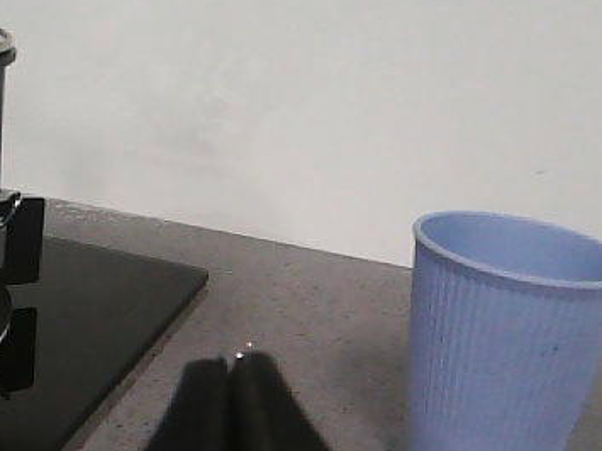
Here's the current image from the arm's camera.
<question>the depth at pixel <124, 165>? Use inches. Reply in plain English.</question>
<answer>25 in from the camera.</answer>
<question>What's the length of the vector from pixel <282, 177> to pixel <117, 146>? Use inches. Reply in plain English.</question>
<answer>My estimate is 5 in.</answer>
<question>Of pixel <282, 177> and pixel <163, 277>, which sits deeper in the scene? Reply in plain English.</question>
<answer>It's pixel <282, 177>.</answer>
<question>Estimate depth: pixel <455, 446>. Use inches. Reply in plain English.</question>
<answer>Close to 13 in.</answer>
